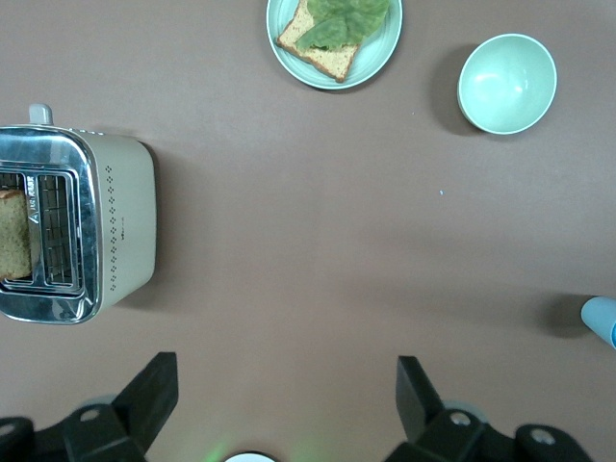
The estimated depth of the spot at pixel (591, 153) from the camera is 22.9 inches.
Seen from the camera, the spot at pixel (260, 228) lies at a depth of 24.6 inches.
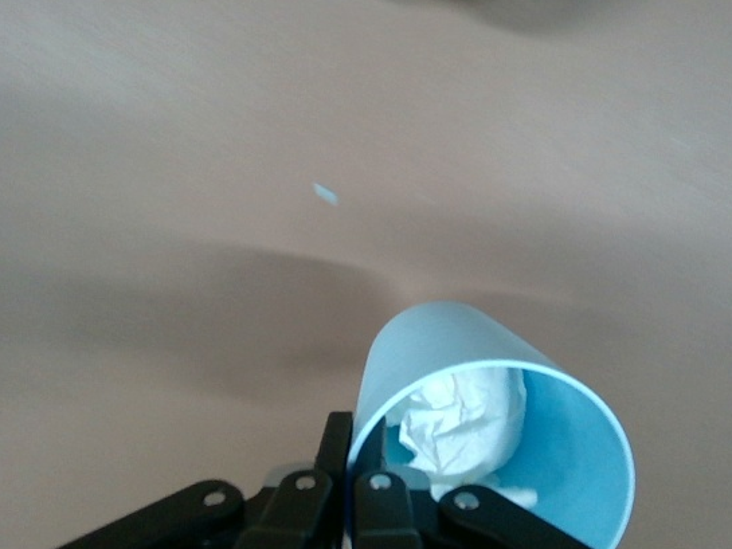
The estimated depth of the spot at pixel (187, 263) from the camera is 10.0 inches.
Seen from the camera, the spot at pixel (430, 125) lies at a depth of 9.6 inches.
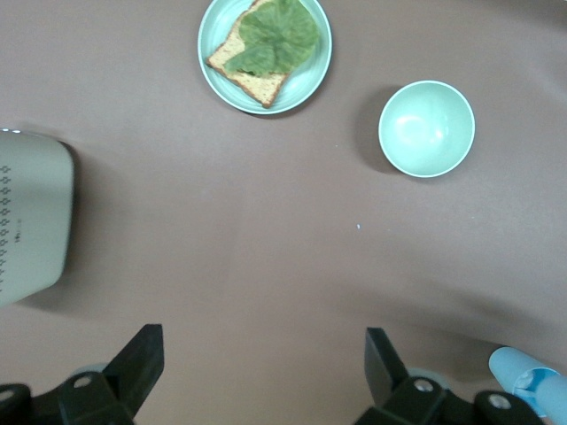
The estimated depth of the spot at pixel (213, 352) from the camera is 23.1 inches.
Seen from the camera, the spot at pixel (140, 326) lies at a depth of 23.1 inches.
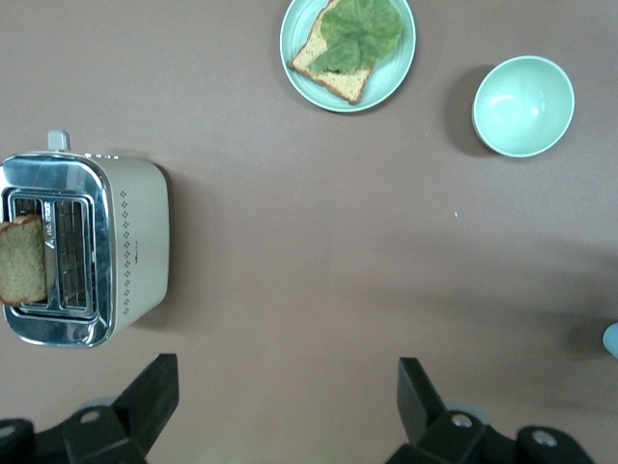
The estimated depth of the spot at pixel (177, 433) from the camera is 27.3 inches.
Seen from the camera, the spot at pixel (440, 408) lies at a depth of 4.6 inches.
